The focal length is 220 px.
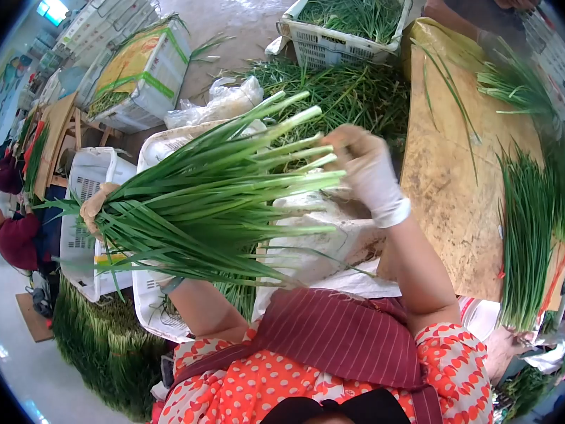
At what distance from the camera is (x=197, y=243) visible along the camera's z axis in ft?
0.636

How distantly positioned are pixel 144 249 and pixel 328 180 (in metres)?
0.203

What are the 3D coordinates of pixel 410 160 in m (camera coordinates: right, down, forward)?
(0.244, -0.099, 0.355)

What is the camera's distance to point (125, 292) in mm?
956

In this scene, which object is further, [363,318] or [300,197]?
[300,197]

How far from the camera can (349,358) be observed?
0.597 feet

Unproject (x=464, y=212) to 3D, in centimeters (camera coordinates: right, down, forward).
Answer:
(36.5, 0.1, 32.1)

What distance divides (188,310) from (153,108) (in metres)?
1.012

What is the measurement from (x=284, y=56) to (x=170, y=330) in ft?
4.423

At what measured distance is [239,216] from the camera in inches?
8.49

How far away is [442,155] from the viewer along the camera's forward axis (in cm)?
34.5

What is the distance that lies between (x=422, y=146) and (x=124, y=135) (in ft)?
5.172

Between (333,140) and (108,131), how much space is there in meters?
1.380

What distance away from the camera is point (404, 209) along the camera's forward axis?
0.718ft

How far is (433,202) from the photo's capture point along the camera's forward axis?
338mm

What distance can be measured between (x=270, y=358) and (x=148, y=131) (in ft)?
4.233

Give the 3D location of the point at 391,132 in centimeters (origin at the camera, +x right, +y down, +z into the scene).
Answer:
(36.7, -26.7, 62.9)

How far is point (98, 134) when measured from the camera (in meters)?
0.969

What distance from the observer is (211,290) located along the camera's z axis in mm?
291
